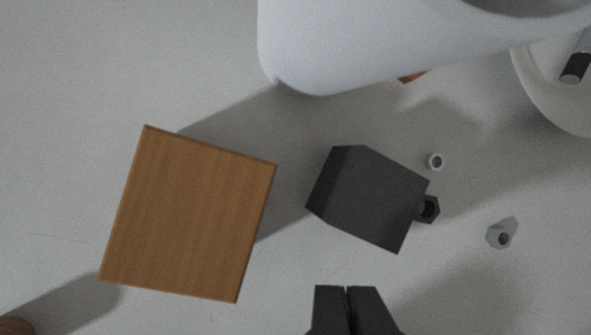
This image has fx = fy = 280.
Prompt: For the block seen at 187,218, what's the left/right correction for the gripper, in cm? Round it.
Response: left: 5

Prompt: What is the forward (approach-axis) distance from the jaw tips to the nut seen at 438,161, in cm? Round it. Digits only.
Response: 6

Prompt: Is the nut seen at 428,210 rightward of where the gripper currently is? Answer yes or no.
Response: Yes

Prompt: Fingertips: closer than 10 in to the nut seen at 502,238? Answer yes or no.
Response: Yes

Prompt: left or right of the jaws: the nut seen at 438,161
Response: right

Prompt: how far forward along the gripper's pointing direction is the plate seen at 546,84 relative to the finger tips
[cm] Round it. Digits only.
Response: 8

